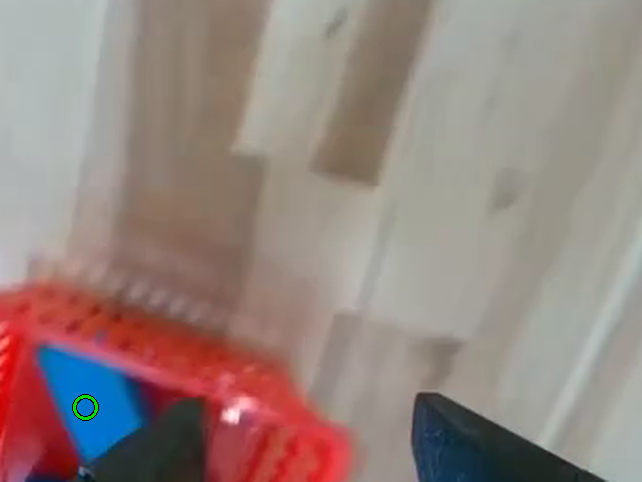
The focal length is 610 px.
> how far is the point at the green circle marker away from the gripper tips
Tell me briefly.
roughly 3.8 inches
